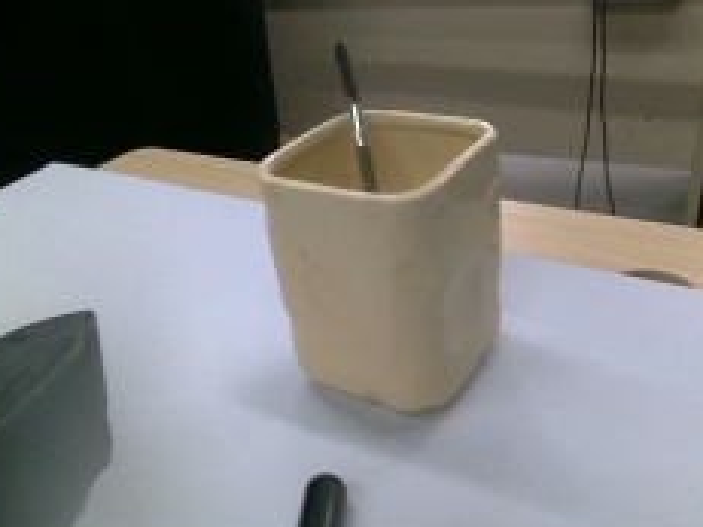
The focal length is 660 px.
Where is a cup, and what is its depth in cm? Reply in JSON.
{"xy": [388, 257], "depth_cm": 24.1}
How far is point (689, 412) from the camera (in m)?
0.272
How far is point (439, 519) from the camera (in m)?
0.245
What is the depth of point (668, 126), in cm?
135.1
